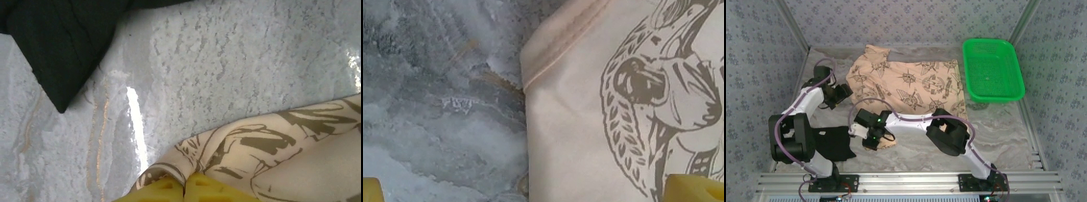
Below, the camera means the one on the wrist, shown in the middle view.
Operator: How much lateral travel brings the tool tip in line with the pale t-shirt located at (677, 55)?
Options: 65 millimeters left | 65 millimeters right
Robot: 65 millimeters right
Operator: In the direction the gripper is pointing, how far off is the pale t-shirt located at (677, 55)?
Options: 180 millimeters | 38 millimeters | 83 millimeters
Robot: 83 millimeters
